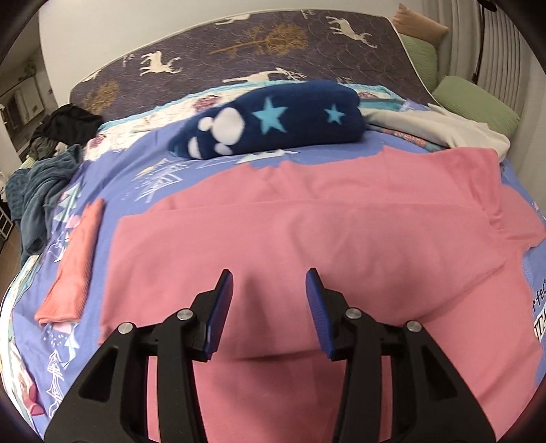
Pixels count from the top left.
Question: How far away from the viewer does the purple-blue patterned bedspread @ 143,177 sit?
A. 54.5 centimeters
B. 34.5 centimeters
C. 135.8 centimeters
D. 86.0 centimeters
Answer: B

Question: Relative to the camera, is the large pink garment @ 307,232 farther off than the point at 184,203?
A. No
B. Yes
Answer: A

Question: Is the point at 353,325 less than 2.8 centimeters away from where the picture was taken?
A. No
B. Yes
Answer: A

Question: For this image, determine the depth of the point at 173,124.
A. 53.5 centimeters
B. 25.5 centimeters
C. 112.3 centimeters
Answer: A

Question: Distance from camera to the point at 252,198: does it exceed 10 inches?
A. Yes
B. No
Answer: B

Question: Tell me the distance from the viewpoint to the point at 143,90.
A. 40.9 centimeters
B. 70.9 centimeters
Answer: B

